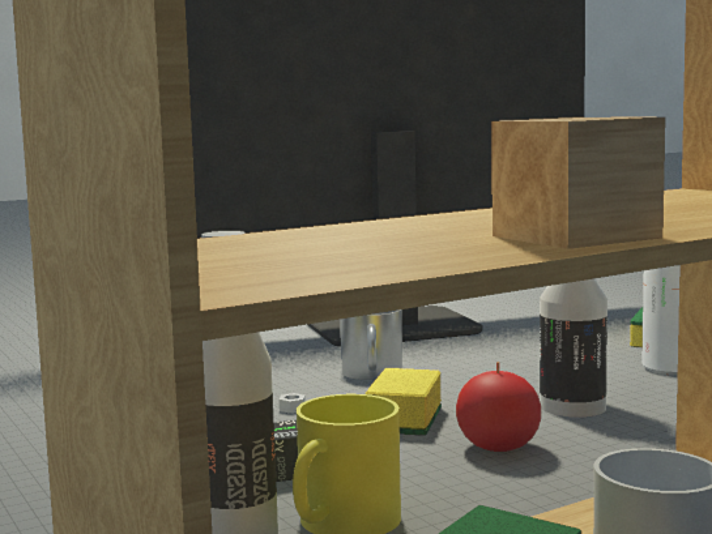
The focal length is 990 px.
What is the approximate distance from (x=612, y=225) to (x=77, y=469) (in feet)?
0.960

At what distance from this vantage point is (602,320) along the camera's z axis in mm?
1001

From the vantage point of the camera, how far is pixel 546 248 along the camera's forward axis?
1.619 feet

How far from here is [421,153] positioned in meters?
1.392

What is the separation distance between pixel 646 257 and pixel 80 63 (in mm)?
281

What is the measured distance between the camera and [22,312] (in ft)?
5.248

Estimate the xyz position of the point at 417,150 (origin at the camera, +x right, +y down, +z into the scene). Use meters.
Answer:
(0.086, -0.163, 1.389)

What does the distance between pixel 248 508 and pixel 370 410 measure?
0.461ft

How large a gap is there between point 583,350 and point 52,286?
63.5 cm

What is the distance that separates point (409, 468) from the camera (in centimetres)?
87.6

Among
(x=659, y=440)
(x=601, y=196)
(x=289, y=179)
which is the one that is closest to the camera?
(x=601, y=196)

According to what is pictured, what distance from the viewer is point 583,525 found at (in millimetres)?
725

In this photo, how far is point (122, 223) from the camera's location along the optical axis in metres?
0.392

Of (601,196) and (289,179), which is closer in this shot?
(601,196)

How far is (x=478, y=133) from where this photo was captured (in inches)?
55.66

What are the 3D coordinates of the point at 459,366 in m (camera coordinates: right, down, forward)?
(0.125, 0.120, 1.210)
